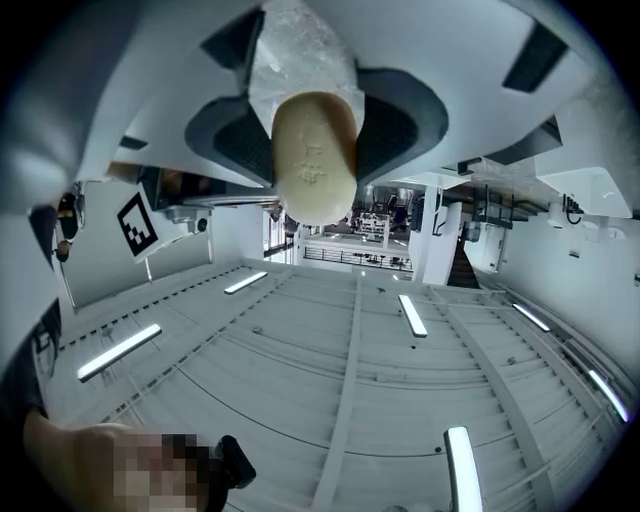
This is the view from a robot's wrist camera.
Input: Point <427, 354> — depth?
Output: 1.65 metres
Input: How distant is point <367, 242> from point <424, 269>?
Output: 2.76 metres
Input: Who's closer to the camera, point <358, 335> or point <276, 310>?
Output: point <358, 335>
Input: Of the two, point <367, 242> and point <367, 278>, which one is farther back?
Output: point <367, 242>
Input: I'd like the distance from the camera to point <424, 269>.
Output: 3.47 metres
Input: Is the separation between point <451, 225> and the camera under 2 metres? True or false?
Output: false
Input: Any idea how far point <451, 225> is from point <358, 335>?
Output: 3.78 metres
